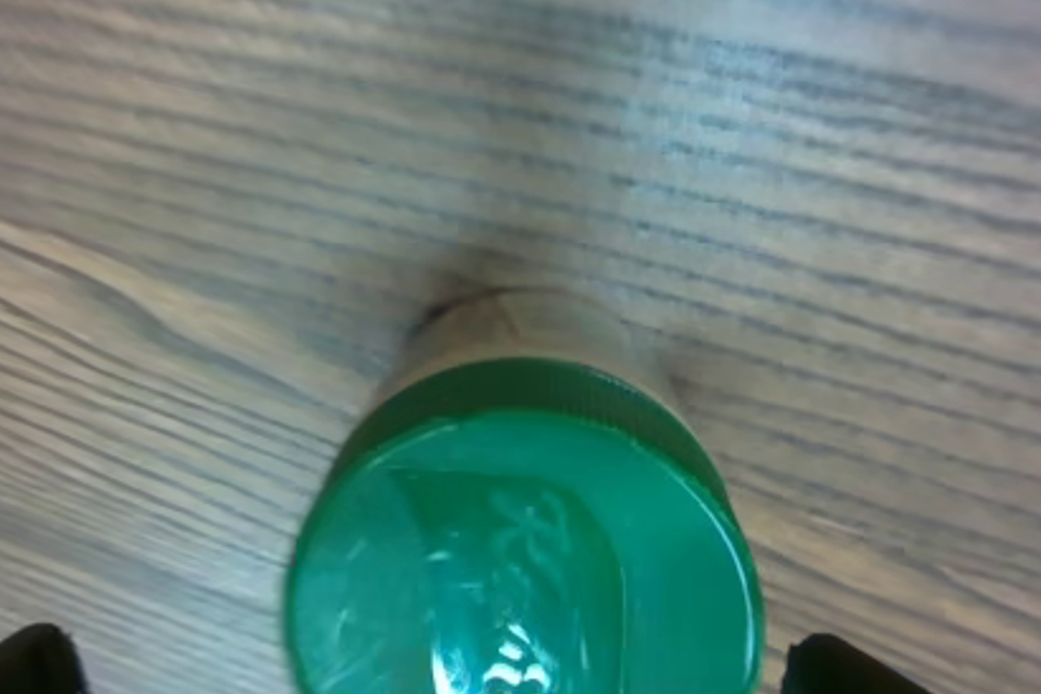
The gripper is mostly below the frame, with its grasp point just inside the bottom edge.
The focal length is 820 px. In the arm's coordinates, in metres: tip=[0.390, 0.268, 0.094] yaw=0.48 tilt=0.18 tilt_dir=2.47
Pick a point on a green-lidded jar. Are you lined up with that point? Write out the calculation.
Green-lidded jar: pixel (523, 601)
Where the gripper would land: (458, 604)
Gap right in the picture: about 0.008 m
Gap up in the picture: about 0.000 m
Picture right, in the arm's axes = (cos(yaw), sin(yaw)) = (cos(0.48), sin(0.48)) = (0.887, 0.462)
Picture up, in the arm's axes = (-sin(yaw), cos(yaw)) = (-0.462, 0.887)
Move = gap right * picture right + gap up * picture up = 0.008 * (0.887, 0.462) + 0.000 * (-0.462, 0.887) = (0.007, 0.004) m
New position = tip + move = (0.390, 0.268) + (0.007, 0.004) = (0.397, 0.272) m
Length of the move = sqrt(0.007^2 + 0.004^2) = 0.008 m
Lined up (within 0.02 m)? 0.008 < 0.02, so yes
